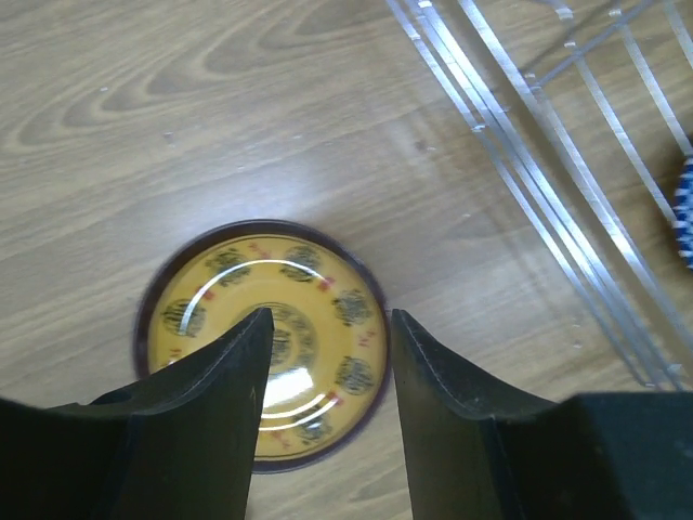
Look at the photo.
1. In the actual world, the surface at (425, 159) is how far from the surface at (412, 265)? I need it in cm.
About 6.6 centimetres
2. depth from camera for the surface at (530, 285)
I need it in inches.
About 10.8 inches
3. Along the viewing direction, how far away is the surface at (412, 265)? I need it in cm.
About 26.6 centimetres
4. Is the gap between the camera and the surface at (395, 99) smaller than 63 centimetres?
Yes
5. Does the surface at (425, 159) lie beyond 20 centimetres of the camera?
Yes
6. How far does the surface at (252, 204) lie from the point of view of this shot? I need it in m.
About 0.254 metres
